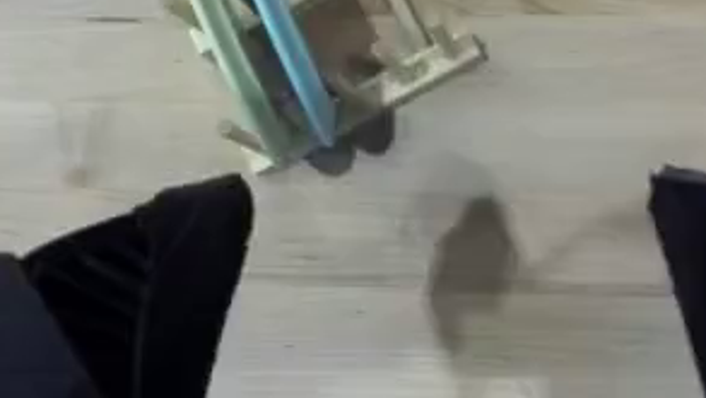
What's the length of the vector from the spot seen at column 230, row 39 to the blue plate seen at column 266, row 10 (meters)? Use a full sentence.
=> Measured in 3D, the distance from the spot seen at column 230, row 39 to the blue plate seen at column 266, row 10 is 0.02 m.
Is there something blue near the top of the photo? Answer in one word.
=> Yes
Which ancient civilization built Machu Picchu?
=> The Inca
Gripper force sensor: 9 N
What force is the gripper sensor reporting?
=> 9 N
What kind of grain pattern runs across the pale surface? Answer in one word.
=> Wood
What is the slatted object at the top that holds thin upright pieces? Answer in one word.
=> Rack
